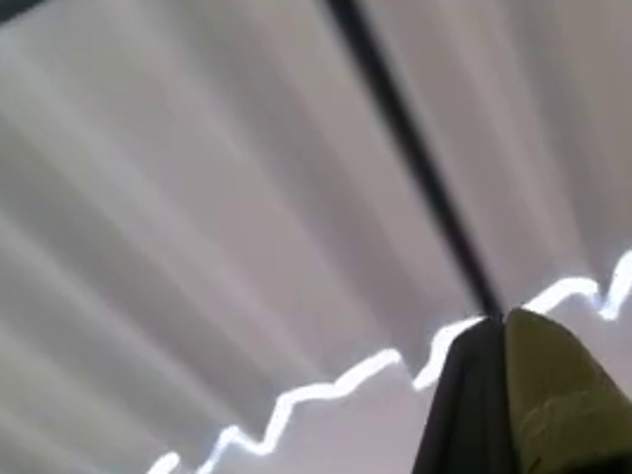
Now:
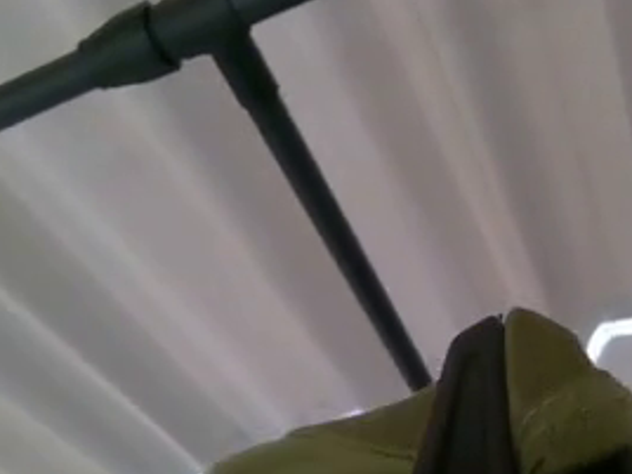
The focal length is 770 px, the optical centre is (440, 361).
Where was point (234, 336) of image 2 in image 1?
[257, 278]
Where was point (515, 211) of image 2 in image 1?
[541, 133]
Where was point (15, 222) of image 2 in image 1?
[30, 165]
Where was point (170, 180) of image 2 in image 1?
[187, 113]
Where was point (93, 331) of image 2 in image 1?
[114, 278]
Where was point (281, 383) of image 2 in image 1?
[306, 326]
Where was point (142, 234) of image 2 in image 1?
[160, 173]
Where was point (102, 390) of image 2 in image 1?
[126, 339]
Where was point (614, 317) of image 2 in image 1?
out of view
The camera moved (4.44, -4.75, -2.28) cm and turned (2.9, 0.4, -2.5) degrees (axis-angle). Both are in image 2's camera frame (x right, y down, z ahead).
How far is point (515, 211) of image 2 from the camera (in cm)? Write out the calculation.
In image 1: (541, 133)
Lens distortion: small
Corrected for the turn = (541, 133) rotated by (-2.9, -0.4, 2.5) degrees = (543, 179)
Shift in y = 179 − 211 = -32 px
Pixels from centre = 179 − 361 = -182 px
Depth = (focal length × move down − pixels from centre × move ahead) ÷ shift = (770 × (-4.75) − (-182) × (-2.28)) ÷ (-32) = (-3657.5 − 414.96) ÷ (-32) = -4072.46 ÷ (-32) = 127.3 cm
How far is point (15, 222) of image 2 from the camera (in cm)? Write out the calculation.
In image 1: (30, 165)
Lens distortion: small
Corrected for the turn = (30, 165) rotated by (-2.9, -0.4, 2.5) degrees = (36, 188)
Shift in y = 188 − 222 = -34 px
Pixels from centre = 188 − 361 = -173 px
Depth = (focal length × move down − pixels from centre × move ahead) ÷ shift = (770 × (-4.75) − (-173) × (-2.28)) ÷ (-34) = (-3657.5 − 394.44) ÷ (-34) = -4051.94 ÷ (-34) = 119.2 cm
